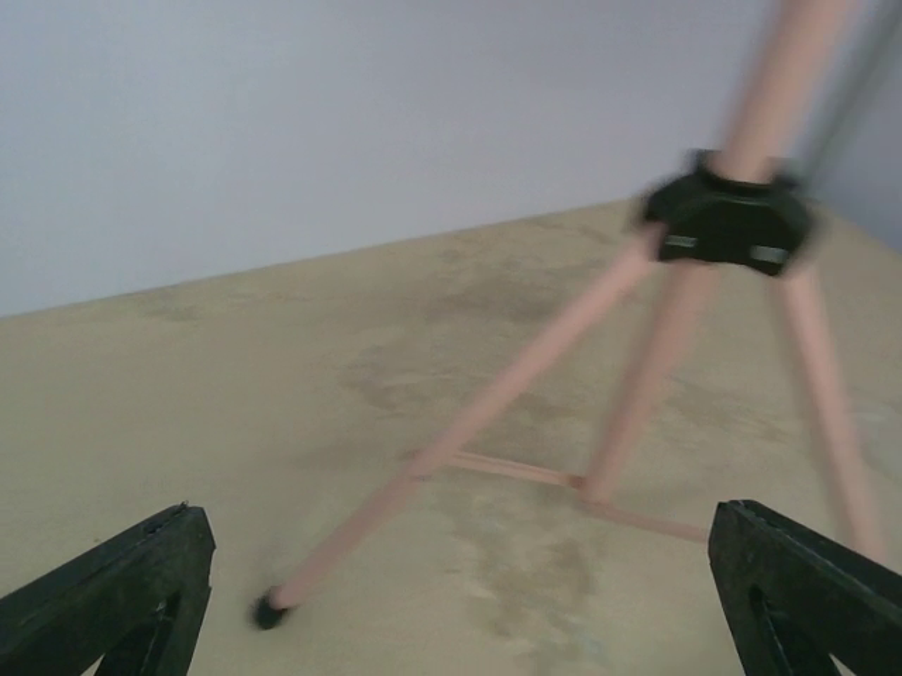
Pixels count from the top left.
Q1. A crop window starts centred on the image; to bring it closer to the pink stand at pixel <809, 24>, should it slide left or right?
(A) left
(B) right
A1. B

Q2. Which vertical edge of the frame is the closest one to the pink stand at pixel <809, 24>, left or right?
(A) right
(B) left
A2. A

